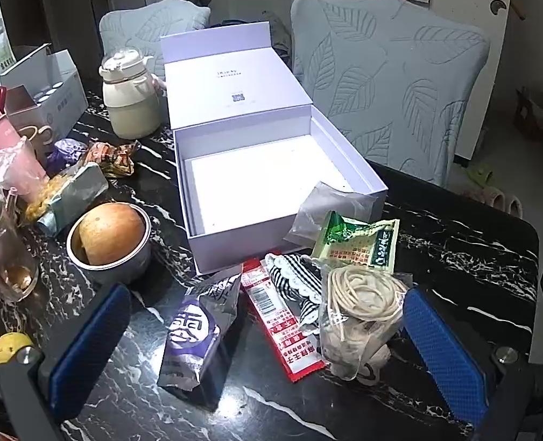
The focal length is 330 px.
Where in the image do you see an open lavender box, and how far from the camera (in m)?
(265, 175), 0.463 m

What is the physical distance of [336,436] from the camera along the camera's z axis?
228 mm

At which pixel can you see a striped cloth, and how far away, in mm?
(292, 277), 281 mm

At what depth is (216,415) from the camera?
24.5 cm

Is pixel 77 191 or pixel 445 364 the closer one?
pixel 445 364

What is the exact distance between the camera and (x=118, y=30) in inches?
28.77

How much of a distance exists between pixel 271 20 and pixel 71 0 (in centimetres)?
218.3

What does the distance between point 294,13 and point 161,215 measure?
548 mm

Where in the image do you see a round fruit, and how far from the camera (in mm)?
[112, 239], 296 mm

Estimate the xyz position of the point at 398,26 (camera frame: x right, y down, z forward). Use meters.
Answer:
(0.280, -0.412, 0.586)

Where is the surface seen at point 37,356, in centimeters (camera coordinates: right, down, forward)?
(-6.0, 3.8, 6.5)

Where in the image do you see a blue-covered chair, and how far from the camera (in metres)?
(389, 94), 0.634 metres

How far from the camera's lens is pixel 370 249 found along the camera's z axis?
292 mm

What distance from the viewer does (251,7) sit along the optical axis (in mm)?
2033

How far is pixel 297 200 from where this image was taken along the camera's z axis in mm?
424

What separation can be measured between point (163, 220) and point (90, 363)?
0.348 meters

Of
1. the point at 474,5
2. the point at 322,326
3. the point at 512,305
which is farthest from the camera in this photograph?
the point at 474,5

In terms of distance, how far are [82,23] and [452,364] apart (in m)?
3.630

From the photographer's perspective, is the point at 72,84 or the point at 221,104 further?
the point at 72,84

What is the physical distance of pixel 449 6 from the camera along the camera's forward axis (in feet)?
3.701

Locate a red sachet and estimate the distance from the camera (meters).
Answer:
[281, 320], 0.301 meters

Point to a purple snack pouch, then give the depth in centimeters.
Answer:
(192, 333), 26.4 centimeters

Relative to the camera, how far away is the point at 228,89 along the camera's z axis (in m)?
0.513
